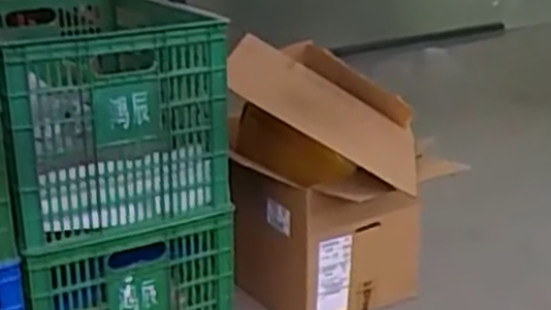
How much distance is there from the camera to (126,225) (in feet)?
5.348

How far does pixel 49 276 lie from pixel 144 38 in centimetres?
48.7

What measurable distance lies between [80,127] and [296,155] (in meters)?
0.487

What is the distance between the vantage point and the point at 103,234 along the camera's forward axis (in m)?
1.596

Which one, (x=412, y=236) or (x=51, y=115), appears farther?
(x=412, y=236)

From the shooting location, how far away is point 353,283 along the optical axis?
204.3 centimetres

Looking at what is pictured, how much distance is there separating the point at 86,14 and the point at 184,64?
19.74 inches

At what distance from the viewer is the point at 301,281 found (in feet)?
6.504

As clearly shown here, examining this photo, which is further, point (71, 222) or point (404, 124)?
point (404, 124)

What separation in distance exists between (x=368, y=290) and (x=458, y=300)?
0.219 m

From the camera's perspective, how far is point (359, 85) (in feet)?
6.699

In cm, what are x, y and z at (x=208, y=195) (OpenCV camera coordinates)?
(-14.0, 8.6, 169.8)

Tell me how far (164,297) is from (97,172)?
332mm

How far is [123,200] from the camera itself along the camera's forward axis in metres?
1.622

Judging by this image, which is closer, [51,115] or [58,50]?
[58,50]

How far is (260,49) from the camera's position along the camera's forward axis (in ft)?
6.604

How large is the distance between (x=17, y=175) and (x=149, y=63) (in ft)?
1.117

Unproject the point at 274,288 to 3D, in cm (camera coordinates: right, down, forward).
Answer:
(-0.1, 33.4, 202.5)

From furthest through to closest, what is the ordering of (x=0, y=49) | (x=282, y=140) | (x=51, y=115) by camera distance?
(x=282, y=140), (x=51, y=115), (x=0, y=49)

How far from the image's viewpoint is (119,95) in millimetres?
1520

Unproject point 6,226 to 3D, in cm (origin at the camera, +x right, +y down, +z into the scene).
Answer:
(-49.5, 13.2, 147.7)

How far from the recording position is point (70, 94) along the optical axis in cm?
152.0

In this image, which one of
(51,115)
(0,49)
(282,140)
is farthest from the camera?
(282,140)
